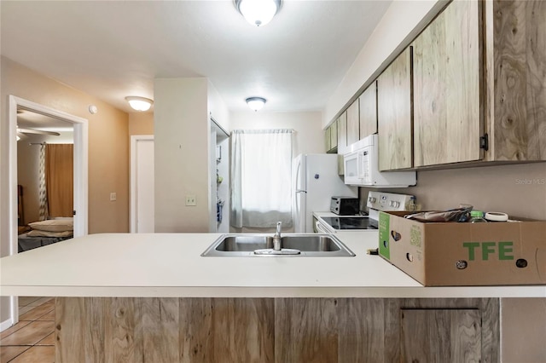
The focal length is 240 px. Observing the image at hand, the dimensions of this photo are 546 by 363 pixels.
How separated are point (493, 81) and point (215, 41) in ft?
5.93

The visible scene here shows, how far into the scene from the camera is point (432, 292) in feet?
2.69

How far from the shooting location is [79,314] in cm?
107

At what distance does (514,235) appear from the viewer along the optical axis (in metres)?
0.79

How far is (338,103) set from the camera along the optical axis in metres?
2.87

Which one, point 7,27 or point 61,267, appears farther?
point 7,27

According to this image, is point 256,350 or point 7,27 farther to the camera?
point 7,27

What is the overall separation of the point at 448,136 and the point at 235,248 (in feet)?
4.53

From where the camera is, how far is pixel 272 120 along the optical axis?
3.99m

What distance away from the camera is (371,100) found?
1.98 meters

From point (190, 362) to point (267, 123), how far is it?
11.3 feet

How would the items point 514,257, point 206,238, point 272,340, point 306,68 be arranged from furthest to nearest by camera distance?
1. point 306,68
2. point 206,238
3. point 272,340
4. point 514,257

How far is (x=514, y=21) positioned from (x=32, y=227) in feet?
19.9

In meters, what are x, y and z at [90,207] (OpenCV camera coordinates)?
(-2.41, 0.34, 3.12)

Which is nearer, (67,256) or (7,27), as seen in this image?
(67,256)

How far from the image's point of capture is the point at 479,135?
36.3 inches

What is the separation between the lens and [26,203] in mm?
4711

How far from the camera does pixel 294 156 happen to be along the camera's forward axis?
3.96m

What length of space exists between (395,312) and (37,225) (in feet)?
17.6

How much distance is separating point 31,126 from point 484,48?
18.7ft

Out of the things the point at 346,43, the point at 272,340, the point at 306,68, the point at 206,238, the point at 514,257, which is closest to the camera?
the point at 514,257

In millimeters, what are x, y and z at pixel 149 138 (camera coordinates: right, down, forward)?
(-2045, -715, 3928)

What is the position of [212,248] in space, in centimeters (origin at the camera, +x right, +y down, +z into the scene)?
(-34, 38, 133)
